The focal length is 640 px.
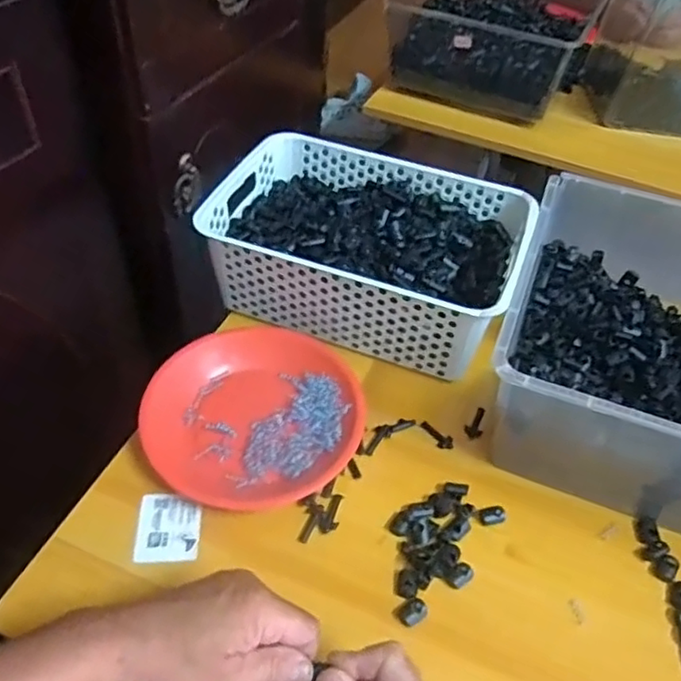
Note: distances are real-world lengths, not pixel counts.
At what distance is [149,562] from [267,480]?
113 millimetres

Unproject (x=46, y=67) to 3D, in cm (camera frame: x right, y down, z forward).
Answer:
(-25.0, -23.3, 54.2)

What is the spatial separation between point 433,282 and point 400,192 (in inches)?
5.32

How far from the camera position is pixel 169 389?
583mm

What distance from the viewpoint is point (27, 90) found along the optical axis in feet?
1.764

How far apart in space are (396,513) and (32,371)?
0.390m

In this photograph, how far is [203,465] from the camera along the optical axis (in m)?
0.553

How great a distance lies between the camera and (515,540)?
52.3 cm

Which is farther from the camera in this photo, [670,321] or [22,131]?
[670,321]

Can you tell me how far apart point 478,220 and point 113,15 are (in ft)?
1.335

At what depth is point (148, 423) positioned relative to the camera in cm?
56.1

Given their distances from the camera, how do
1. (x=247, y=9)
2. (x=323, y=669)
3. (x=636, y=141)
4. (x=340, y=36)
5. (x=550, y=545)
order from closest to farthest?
(x=323, y=669)
(x=550, y=545)
(x=247, y=9)
(x=636, y=141)
(x=340, y=36)

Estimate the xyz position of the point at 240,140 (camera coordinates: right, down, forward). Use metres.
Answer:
(-0.121, -0.244, 0.775)

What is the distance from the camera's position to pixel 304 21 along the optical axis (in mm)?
804

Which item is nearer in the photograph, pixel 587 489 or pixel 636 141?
pixel 587 489

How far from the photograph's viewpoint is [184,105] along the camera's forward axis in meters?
0.661

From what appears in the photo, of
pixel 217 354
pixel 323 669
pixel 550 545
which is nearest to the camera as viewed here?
pixel 323 669

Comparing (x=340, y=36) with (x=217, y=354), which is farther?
(x=340, y=36)

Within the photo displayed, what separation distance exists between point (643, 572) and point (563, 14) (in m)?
0.975

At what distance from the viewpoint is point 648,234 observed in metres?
0.662

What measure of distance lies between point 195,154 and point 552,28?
2.397 ft

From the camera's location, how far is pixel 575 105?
1085mm

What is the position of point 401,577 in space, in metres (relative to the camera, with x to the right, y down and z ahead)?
(0.047, 0.185, 0.496)
